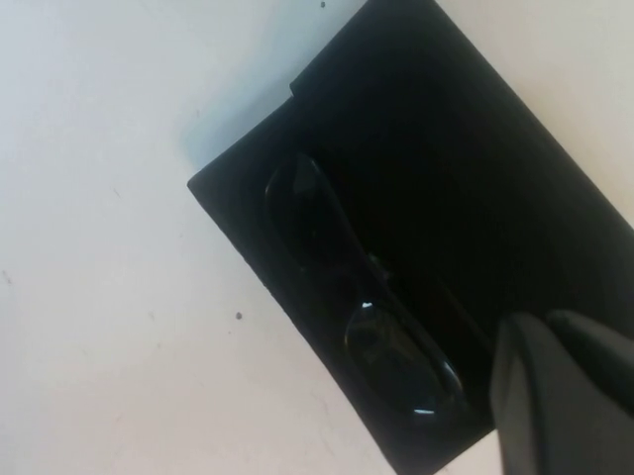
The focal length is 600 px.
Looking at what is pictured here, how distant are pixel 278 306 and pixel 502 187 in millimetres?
123

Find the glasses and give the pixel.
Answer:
[362,308]

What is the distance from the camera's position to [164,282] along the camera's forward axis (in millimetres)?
315

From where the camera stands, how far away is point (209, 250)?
12.24 inches

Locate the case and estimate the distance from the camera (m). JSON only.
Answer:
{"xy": [446, 228], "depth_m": 0.247}

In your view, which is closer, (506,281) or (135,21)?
(506,281)

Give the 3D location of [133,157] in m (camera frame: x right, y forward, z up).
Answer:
(-0.098, 0.326, 0.050)

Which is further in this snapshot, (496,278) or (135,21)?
(135,21)

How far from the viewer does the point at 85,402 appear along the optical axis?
12.47 inches

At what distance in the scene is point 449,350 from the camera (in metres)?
0.250

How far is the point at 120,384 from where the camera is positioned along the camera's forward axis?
0.314 m

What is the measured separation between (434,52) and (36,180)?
0.742 ft

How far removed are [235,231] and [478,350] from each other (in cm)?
11.7

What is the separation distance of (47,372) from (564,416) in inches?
12.23

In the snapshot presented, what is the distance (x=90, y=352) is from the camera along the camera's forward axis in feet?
1.047

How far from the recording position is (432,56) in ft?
0.784

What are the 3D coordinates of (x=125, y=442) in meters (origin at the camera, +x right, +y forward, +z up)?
(-0.097, 0.310, -0.099)

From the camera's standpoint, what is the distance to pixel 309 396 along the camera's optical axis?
291mm
